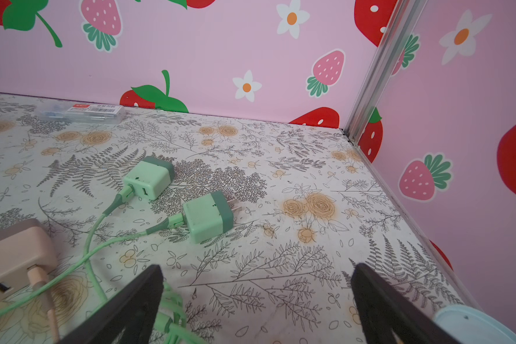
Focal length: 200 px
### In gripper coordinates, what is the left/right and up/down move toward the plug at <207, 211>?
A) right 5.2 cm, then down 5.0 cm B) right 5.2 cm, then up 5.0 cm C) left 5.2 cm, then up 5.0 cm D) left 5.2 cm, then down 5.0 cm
D

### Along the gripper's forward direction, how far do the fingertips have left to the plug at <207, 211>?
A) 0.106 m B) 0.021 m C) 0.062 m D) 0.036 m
A

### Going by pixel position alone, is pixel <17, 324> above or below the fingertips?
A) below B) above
A

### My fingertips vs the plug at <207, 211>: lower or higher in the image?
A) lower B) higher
A

